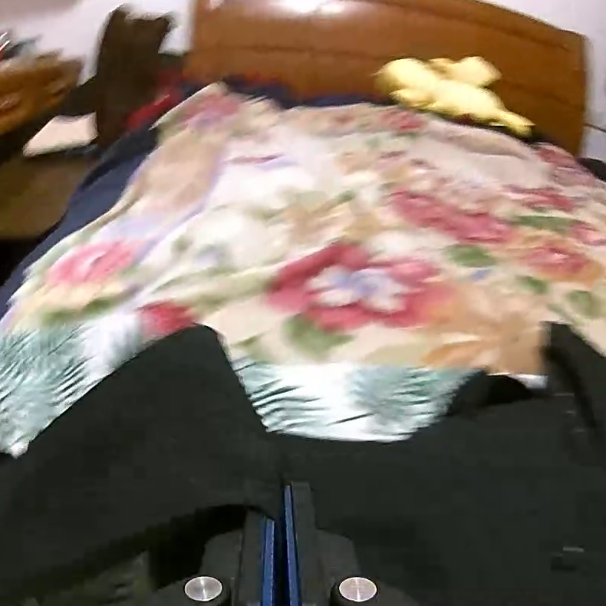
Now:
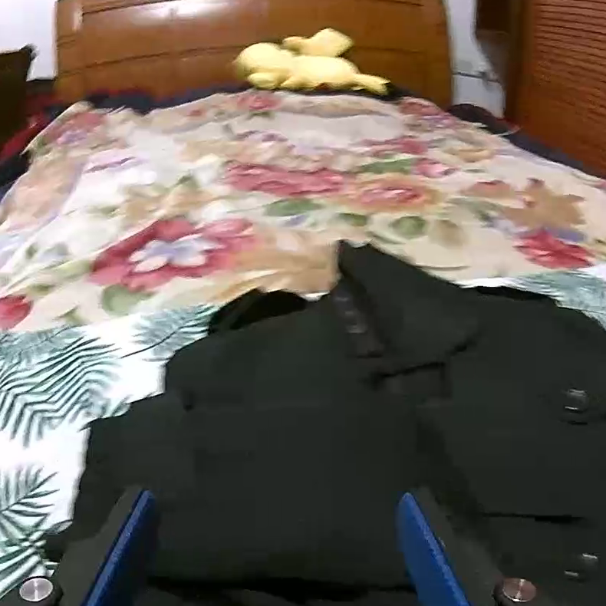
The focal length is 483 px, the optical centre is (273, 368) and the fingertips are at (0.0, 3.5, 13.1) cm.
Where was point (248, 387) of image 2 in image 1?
[490, 487]
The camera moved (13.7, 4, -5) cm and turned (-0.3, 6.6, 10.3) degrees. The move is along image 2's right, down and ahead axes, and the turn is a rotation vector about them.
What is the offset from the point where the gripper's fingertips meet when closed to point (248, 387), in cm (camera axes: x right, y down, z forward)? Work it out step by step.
In image 1: (490, 487)
Lens distortion: too large to triangulate
Estimated depth ≈ 34.6 cm
Right of the camera = (x - centre x) × depth / focal length = (248 - 273) × 34.6 / 483 = -1.8 cm
Down from the camera = (y - centre y) × depth / focal length = (387 - 368) × 34.6 / 483 = 1.4 cm
Offset = (right, down, depth) - fingertips = (-1.8, 1.4, 34.6) - (0.0, 3.5, 13.1) = (-1.8, -2.1, 21.5) cm
Between the fingers? no
